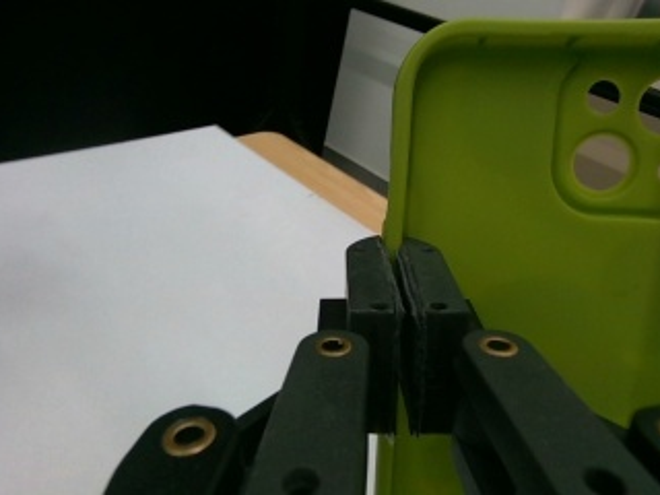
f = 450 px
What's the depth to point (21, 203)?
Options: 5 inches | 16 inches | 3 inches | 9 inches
16 inches
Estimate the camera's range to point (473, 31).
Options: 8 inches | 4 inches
4 inches
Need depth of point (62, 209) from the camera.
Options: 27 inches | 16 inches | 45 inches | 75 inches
16 inches
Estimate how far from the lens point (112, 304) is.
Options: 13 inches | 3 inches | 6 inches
13 inches
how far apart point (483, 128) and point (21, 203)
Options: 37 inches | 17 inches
17 inches
